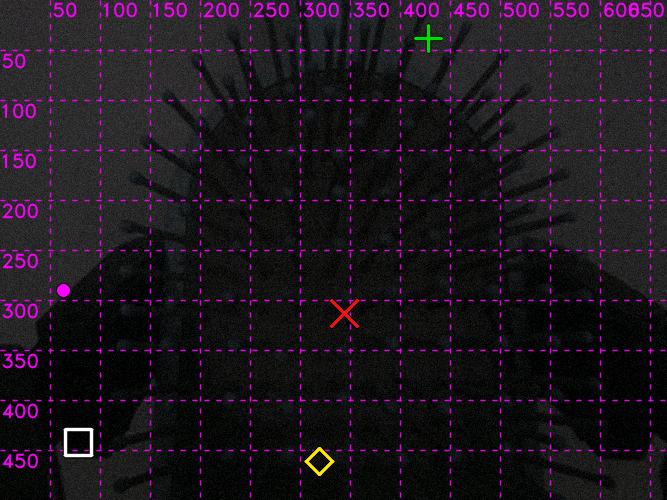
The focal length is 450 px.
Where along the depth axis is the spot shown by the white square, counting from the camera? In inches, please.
It's roughly 2.6 in from the lens.
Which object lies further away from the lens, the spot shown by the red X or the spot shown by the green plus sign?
The spot shown by the green plus sign is more distant.
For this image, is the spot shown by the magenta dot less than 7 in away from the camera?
Yes.
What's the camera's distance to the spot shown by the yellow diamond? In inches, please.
Depth: 2.9 in.
